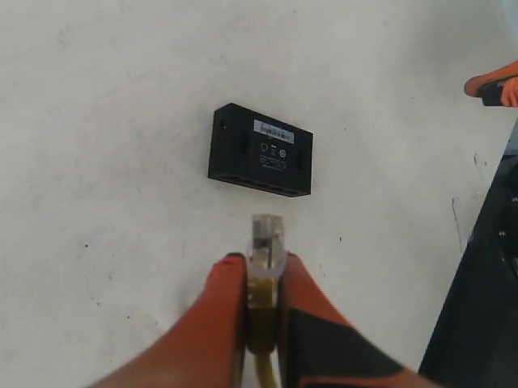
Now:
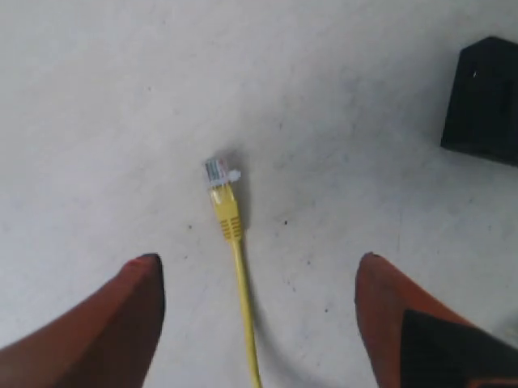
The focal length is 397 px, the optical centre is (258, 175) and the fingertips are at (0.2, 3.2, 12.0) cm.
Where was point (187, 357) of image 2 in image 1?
out of view
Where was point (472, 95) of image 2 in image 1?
[224, 141]
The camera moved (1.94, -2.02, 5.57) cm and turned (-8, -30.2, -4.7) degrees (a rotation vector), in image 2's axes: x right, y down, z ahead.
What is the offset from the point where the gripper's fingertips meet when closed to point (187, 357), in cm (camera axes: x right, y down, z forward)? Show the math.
Match in image 1: out of view, so can't triangulate
Estimated depth ≈ 19.3 cm
Right of the camera = (x - centre x) × depth / focal length = (187 - 258) × 19.3 / 397 = -3.5 cm
Down from the camera = (y - centre y) × depth / focal length = (357 - 175) × 19.3 / 397 = 8.8 cm
From the fingertips = (right, down, depth) - fingertips = (-3.5, 8.8, 19.3) - (0.2, 3.2, 12.0) = (-3.7, 5.6, 7.3) cm
If I closed now, would that point be between the fingertips? no
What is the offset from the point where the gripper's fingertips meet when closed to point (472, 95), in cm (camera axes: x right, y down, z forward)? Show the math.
Match in image 1: (224, 141)
Lens distortion: small, but the point shifts too little to triangulate reliably
Estimated depth ≈ 19.9 cm
Right of the camera = (x - centre x) × depth / focal length = (472 - 258) × 19.9 / 397 = 10.7 cm
Down from the camera = (y - centre y) × depth / focal length = (95 - 175) × 19.9 / 397 = -4.0 cm
From the fingertips = (right, down, depth) - fingertips = (10.7, -4.0, 19.9) - (0.2, 3.2, 12.0) = (10.5, -7.2, 7.9) cm
If I closed now, would that point be between the fingertips? no
